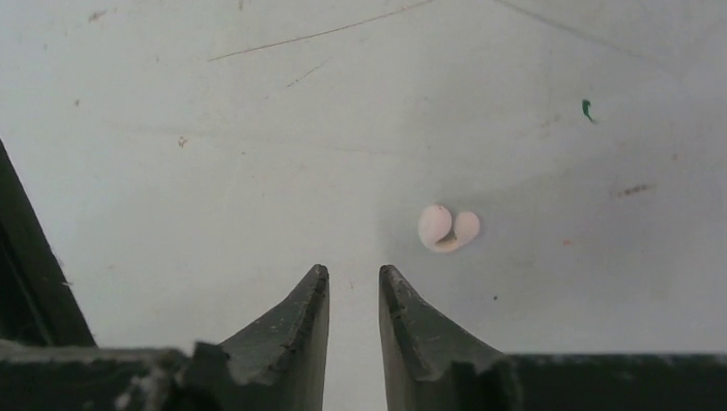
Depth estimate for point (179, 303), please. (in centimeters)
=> Looks like 20.5 centimeters.
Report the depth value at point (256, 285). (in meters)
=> It's 0.207 meters away.
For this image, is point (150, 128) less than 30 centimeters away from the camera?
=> Yes
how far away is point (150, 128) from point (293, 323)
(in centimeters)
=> approx 13.5 centimeters
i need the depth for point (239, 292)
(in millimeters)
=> I'd say 206 millimeters.
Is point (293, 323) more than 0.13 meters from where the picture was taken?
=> No
